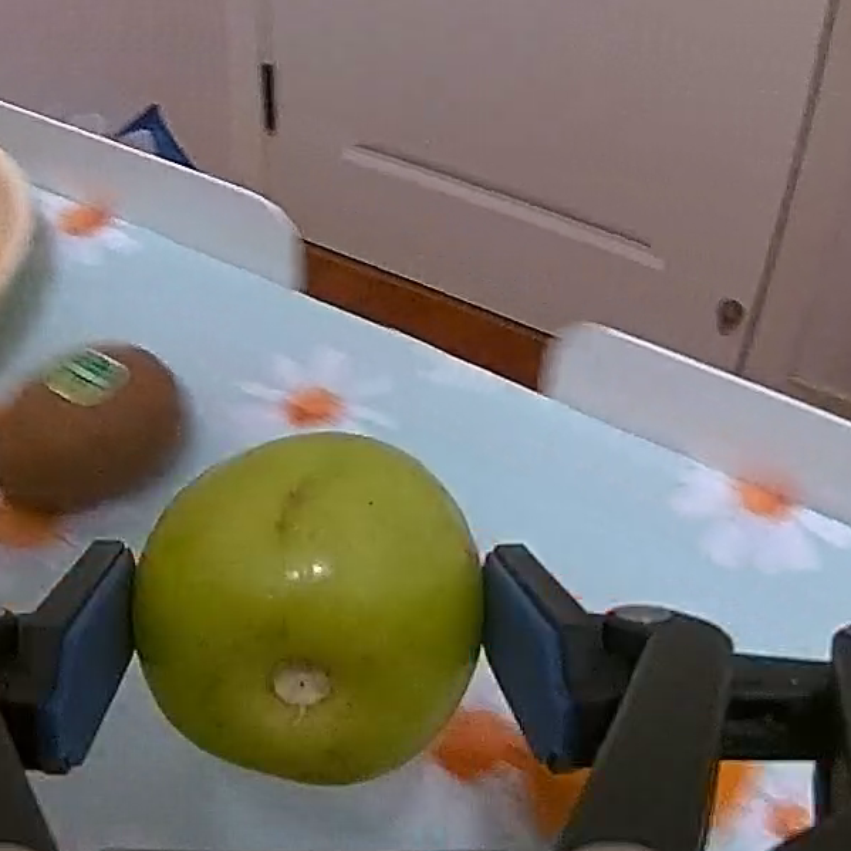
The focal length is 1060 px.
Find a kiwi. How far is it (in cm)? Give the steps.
Pixel: (84, 426)
Edge pixels: (52, 370), (112, 504)
Size in pixels = sqrt((112 - 52)^2 + (504 - 370)^2) = 147 px
True size ≈ 4.5 cm
Depth = focal length * true size / size in pixels = 1060 * 4.5 / 147 = 32.4 cm
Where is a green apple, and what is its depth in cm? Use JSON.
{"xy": [310, 605], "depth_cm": 11.9}
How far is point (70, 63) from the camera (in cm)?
128.8
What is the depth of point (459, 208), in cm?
147.8
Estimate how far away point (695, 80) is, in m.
1.15
